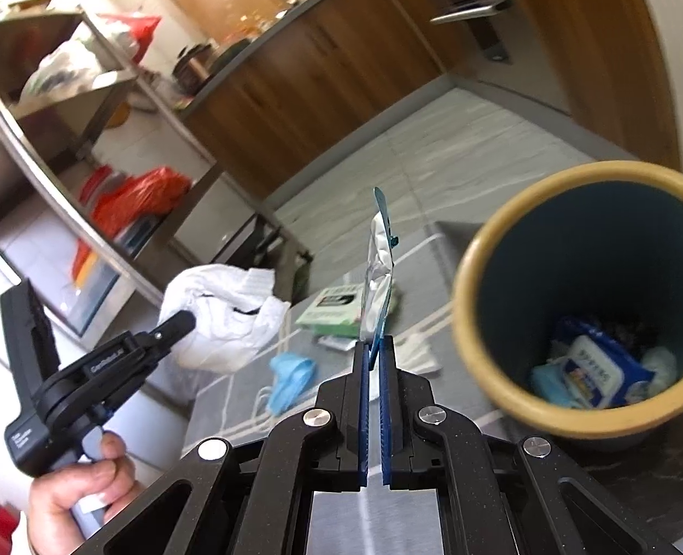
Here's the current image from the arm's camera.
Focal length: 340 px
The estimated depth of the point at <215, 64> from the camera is 1.376 metres.
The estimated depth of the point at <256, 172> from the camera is 1.748 metres.
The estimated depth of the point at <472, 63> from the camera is 0.943 metres.
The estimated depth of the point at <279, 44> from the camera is 1.307 metres.
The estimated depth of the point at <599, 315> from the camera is 0.345 metres.
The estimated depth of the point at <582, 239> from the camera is 0.296 metres.
